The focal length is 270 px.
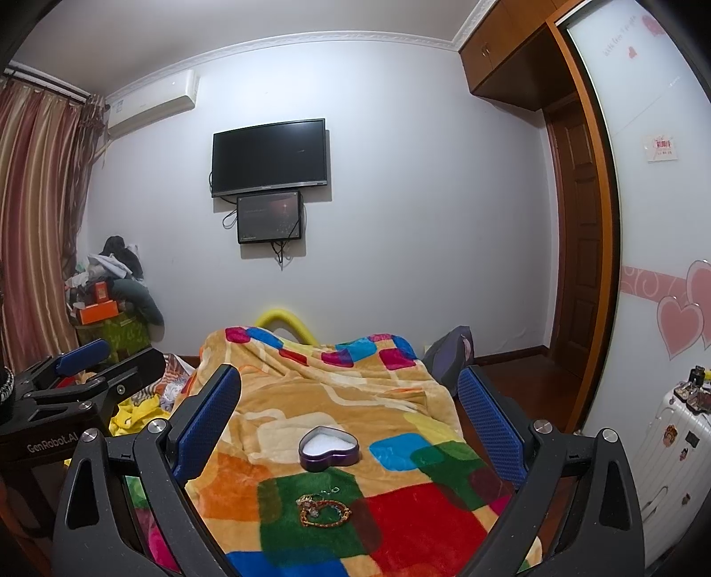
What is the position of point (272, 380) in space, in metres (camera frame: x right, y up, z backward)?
(-0.207, -0.244, -0.728)

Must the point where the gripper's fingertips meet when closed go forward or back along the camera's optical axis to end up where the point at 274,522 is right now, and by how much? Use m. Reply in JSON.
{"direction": "forward", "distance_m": 0.128}

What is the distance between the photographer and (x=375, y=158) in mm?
1543

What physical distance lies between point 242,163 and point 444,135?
1.306 m

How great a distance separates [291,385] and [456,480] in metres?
0.425

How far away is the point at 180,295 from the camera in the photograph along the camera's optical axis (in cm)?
164.6

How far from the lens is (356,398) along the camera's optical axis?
60.1cm

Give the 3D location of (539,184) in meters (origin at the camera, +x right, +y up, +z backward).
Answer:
(1.483, 0.834, -1.599)

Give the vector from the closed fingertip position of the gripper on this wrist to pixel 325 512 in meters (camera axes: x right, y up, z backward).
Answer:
(-0.030, -0.260, -0.155)

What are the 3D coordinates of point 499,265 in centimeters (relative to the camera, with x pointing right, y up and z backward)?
(107.0, 19.8, -169.9)

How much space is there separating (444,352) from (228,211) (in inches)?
62.77

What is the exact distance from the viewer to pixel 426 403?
673 mm

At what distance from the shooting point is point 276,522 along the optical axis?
0.257 m

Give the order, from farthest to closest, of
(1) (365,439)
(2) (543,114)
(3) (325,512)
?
(2) (543,114) > (1) (365,439) > (3) (325,512)

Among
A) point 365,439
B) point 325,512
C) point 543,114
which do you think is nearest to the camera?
point 325,512

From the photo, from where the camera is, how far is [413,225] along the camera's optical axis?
5.337 ft

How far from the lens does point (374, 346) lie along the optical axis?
0.987 meters

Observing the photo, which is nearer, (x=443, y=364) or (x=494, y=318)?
(x=443, y=364)

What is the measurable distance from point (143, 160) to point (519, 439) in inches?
91.79

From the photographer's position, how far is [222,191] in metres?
1.471

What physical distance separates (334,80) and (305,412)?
6.216ft

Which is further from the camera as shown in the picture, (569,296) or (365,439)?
(569,296)

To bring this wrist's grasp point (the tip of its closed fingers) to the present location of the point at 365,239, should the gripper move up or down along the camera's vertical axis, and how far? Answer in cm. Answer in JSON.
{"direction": "up", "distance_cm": 36.3}

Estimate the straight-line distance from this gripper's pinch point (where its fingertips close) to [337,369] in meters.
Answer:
0.814

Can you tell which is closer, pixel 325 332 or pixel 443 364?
pixel 443 364

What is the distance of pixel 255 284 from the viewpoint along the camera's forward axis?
1.659 m

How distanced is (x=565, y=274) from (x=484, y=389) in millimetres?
2160
